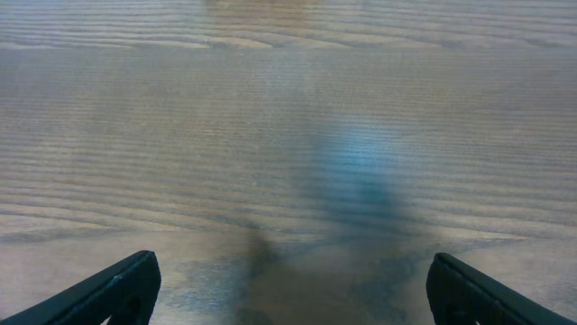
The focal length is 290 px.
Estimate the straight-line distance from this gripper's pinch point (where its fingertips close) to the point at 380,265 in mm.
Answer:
102

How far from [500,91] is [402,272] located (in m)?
0.179

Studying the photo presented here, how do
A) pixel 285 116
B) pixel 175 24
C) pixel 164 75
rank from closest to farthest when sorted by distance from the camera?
pixel 285 116, pixel 164 75, pixel 175 24

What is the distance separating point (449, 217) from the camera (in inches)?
7.47

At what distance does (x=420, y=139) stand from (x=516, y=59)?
0.135 meters

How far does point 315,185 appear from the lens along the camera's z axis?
205mm

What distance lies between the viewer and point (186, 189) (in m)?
0.207

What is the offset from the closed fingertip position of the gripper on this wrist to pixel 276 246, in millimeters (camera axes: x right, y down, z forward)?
(-8, 18, 89)

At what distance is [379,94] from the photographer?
24.5 cm

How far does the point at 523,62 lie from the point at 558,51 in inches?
1.48

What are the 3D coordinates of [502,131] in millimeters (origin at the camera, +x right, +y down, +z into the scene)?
(162, -24, 222)

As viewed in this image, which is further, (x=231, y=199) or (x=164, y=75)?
(x=164, y=75)

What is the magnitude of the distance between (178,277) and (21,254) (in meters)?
0.107

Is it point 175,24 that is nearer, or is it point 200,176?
point 200,176

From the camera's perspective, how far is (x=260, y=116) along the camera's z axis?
0.780 ft

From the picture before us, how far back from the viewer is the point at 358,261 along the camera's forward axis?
178mm

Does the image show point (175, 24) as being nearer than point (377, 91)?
No

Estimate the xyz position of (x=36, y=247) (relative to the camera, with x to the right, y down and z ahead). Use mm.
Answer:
(-166, 55, 189)

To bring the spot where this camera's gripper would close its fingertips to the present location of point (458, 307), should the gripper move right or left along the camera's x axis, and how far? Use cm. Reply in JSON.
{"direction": "right", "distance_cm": 4.7}

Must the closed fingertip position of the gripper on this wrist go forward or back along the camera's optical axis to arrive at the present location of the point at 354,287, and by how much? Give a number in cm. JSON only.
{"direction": "forward", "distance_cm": 7.5}

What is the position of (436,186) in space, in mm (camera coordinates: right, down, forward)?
(101, 16, 201)

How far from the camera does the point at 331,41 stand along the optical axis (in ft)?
0.927

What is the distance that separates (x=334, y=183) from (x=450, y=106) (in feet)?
0.395

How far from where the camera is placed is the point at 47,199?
20.7cm

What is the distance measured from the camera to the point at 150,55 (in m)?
0.281

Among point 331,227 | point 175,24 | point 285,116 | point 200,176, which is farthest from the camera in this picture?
point 175,24

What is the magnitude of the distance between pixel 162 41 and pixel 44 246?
20.5 centimetres
